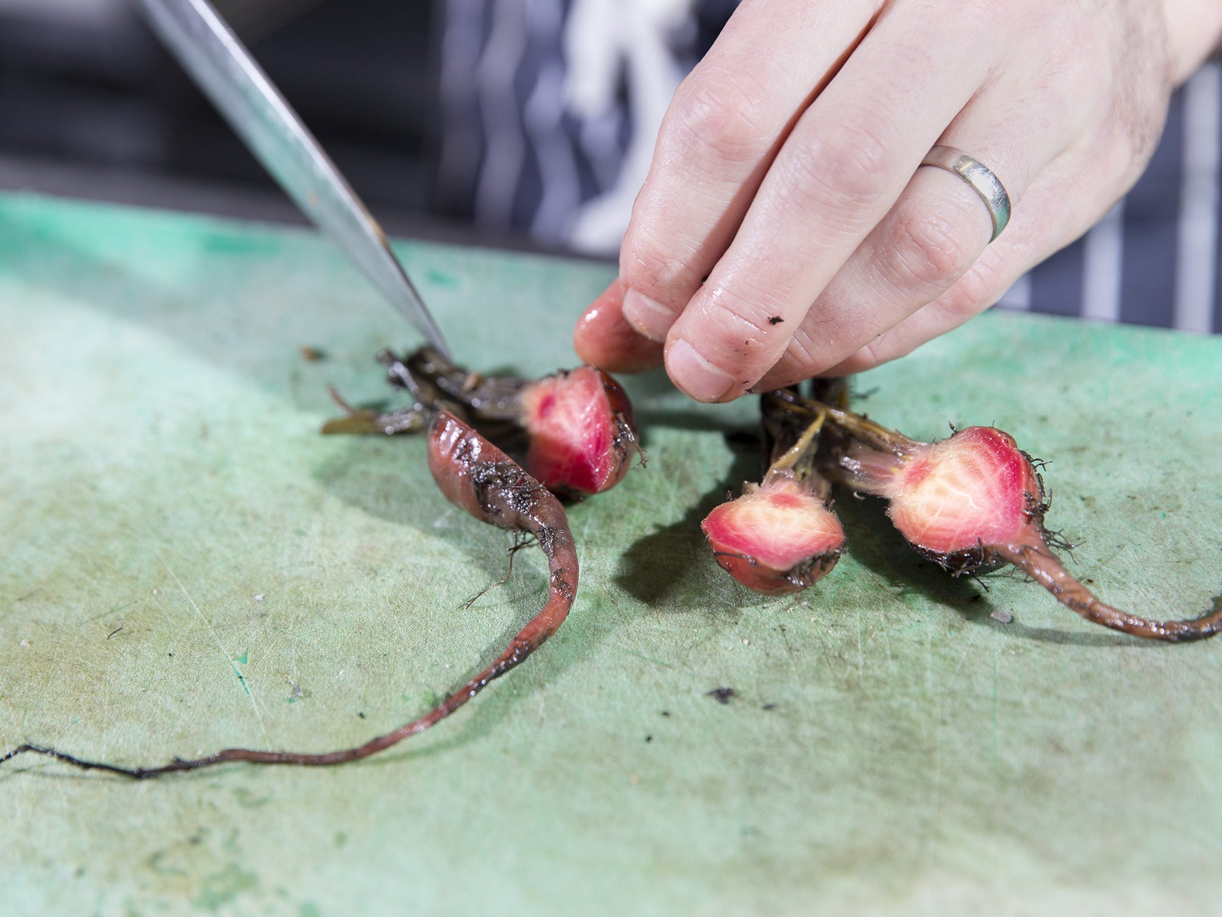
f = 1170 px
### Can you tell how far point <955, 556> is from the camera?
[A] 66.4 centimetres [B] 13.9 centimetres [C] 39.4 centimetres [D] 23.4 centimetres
[D] 23.4 centimetres

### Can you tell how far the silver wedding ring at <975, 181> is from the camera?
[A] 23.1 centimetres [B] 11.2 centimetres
[A] 23.1 centimetres

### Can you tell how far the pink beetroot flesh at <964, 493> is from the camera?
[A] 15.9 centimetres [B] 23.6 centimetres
[B] 23.6 centimetres

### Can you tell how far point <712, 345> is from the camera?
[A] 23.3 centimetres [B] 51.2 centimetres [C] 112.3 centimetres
[A] 23.3 centimetres

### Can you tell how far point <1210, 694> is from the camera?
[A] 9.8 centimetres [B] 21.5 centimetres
[B] 21.5 centimetres

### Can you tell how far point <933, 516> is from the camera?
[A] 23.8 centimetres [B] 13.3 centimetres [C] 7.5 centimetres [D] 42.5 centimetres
[A] 23.8 centimetres

